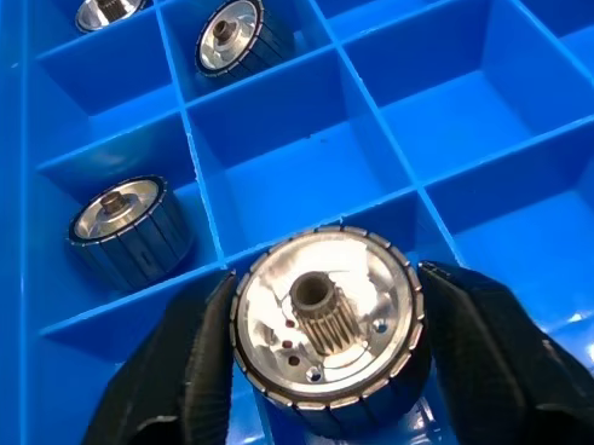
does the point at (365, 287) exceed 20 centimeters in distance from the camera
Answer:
No
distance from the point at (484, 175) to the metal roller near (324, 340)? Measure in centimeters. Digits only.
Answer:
6.3
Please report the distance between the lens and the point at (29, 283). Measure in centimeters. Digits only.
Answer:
11.8
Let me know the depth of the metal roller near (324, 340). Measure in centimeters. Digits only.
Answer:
9.2
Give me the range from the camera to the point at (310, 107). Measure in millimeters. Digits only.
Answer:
159
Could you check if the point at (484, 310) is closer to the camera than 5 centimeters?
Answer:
No
